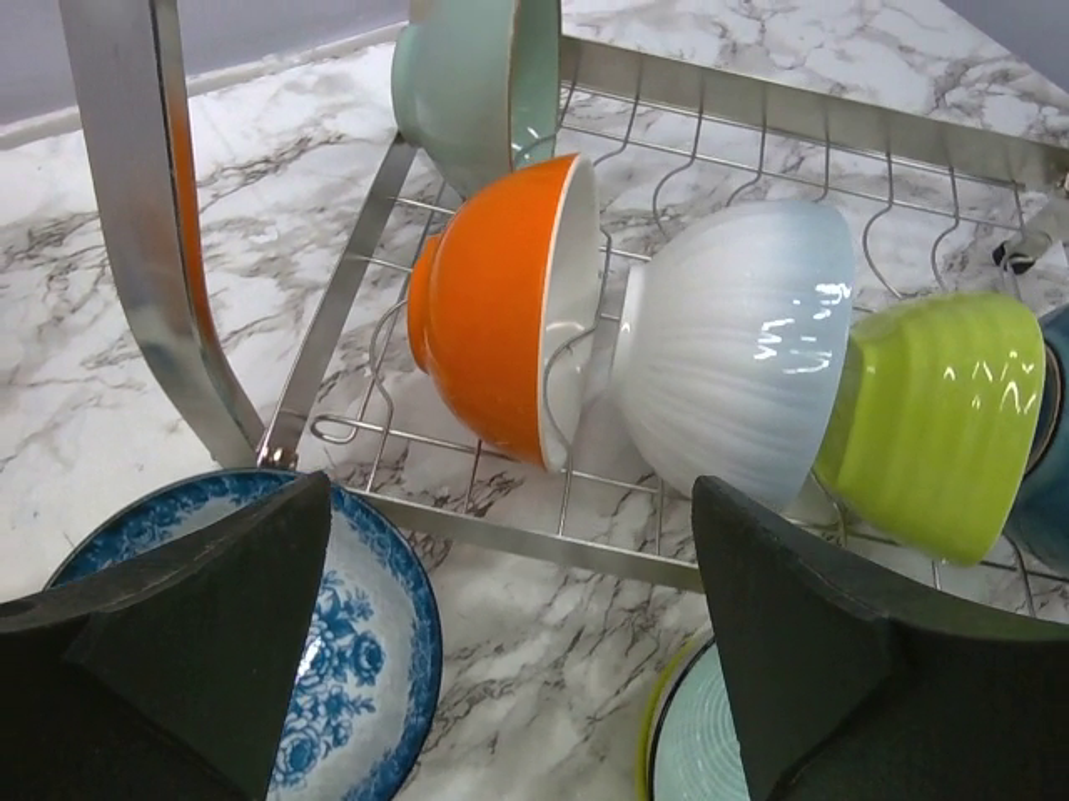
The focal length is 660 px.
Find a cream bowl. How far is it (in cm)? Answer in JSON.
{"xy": [725, 374], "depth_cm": 21.1}
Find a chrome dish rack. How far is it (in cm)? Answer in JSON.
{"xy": [699, 137], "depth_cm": 44.2}
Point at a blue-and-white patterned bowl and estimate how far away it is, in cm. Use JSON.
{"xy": [369, 675], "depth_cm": 22.1}
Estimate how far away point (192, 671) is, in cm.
9.0
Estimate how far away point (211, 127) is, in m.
0.40
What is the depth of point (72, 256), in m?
0.35
